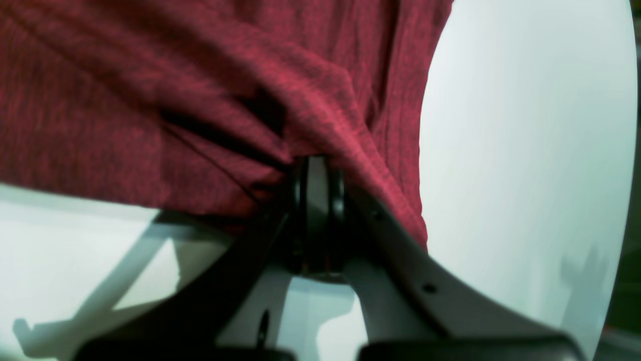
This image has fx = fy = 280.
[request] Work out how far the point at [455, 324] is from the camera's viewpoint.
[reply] roughly 4.8 centimeters
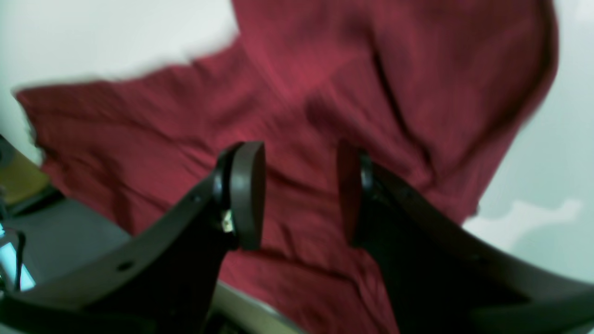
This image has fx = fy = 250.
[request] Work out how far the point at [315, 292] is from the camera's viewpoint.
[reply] roughly 22.0 centimeters
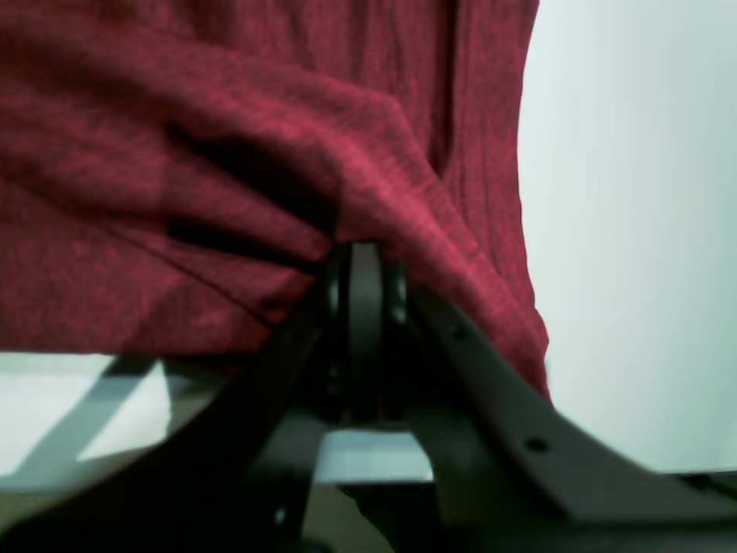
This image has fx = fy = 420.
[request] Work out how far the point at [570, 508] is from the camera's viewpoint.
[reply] roughly 4.6 centimeters
